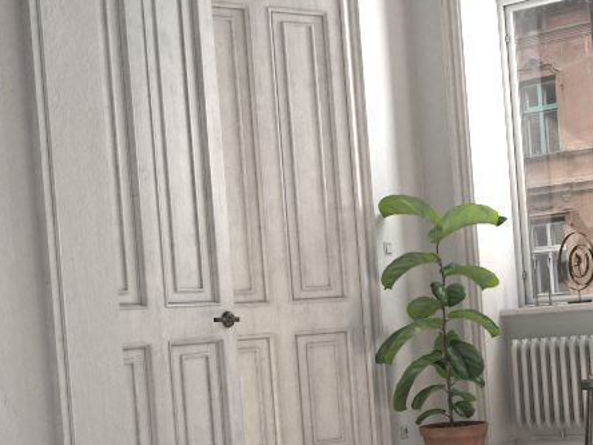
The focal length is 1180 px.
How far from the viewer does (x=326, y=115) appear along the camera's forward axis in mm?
6749

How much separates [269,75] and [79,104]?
1.61 meters

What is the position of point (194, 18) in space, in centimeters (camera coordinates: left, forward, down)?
(49, 590, -98)

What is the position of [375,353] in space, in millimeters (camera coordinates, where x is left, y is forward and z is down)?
(-452, 6706, 745)

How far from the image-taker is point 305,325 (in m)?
6.50

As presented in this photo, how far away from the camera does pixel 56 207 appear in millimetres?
5005

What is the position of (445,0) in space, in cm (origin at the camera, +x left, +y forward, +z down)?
(-90, 722, -132)

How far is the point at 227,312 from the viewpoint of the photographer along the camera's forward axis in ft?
19.0

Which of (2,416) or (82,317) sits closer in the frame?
(2,416)

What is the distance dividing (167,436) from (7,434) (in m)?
0.91

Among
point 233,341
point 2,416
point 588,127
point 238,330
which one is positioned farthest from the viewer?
point 588,127

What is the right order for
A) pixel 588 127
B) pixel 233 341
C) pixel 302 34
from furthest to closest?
pixel 588 127, pixel 302 34, pixel 233 341

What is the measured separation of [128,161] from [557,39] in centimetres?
315

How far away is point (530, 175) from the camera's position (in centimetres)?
742

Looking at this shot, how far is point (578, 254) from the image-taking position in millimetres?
7194

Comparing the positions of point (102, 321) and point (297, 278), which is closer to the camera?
point (102, 321)

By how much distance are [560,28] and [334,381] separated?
261 centimetres

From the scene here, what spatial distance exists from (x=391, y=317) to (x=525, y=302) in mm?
1008

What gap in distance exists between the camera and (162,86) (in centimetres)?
566

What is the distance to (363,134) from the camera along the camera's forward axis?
683cm

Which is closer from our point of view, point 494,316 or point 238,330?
point 238,330

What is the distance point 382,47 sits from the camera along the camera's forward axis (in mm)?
7138

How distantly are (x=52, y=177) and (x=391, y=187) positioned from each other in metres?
2.57
